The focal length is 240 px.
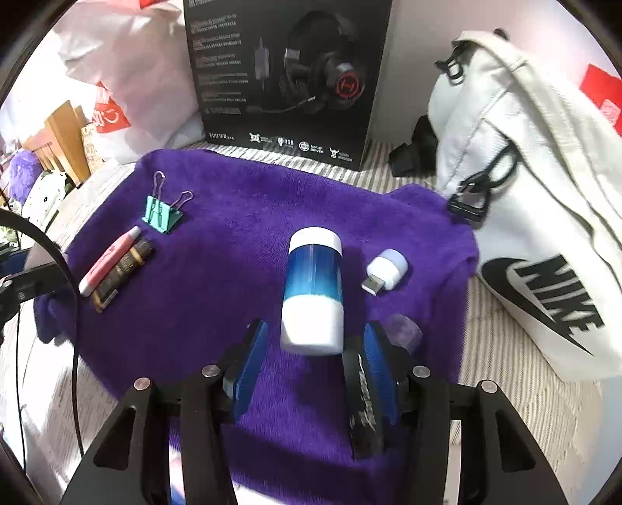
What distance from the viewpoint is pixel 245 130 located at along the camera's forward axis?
242mm

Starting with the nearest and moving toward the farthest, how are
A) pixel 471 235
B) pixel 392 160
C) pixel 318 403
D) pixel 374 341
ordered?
pixel 374 341, pixel 318 403, pixel 471 235, pixel 392 160

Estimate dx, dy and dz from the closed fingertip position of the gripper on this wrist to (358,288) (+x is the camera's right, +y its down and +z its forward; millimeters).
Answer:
(29, -19, 38)

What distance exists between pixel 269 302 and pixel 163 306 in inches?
3.30

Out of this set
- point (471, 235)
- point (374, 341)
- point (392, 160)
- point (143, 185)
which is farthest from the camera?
point (392, 160)

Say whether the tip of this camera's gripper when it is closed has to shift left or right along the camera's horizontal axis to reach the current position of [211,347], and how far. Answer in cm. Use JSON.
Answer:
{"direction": "left", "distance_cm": 7.1}

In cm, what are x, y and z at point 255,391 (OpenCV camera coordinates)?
(-3.7, 7.9, 12.9)

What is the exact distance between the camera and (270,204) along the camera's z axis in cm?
20.0

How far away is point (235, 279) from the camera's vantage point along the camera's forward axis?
168 mm

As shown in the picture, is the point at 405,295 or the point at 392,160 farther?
the point at 392,160

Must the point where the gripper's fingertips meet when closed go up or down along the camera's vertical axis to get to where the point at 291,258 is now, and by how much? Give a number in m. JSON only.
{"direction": "up", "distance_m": 0.040}

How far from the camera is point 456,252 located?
15.1cm

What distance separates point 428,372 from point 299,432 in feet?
0.299

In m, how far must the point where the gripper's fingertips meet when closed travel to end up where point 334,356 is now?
0.028

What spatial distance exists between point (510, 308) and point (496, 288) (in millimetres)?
27

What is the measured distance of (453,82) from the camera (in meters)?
0.137

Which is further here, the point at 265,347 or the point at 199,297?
the point at 199,297

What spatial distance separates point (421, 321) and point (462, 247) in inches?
2.43

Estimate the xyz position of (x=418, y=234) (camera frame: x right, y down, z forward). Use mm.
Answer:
(78, -23, 171)

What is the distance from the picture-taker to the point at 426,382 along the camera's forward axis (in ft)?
0.222

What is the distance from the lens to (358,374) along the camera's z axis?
0.420ft

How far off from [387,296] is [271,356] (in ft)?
0.294

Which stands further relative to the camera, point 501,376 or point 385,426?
point 501,376

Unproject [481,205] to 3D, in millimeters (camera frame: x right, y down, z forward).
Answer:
(114, -41, 133)

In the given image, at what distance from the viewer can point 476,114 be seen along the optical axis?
10.7 centimetres

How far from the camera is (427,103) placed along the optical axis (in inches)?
8.60

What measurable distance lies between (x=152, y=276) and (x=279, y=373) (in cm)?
13.0
